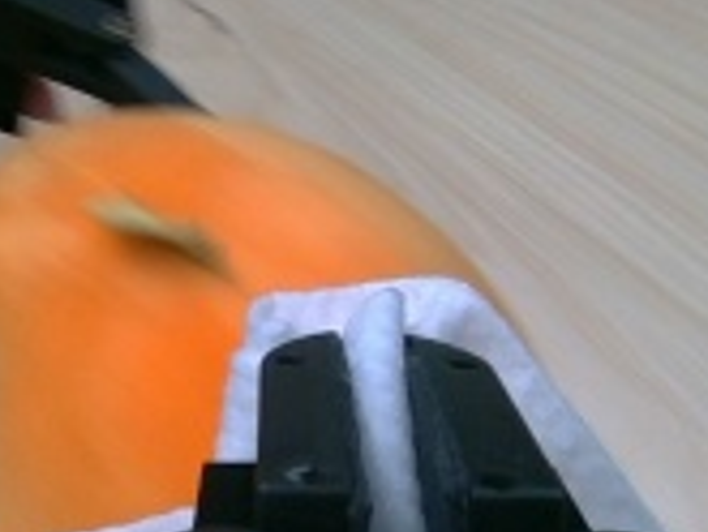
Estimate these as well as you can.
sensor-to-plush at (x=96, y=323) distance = 0.12 metres
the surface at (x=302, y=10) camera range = 0.42 metres
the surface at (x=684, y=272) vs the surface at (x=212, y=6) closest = the surface at (x=684, y=272)
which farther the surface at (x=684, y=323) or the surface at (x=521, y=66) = the surface at (x=521, y=66)
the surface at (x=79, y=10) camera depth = 0.20 metres
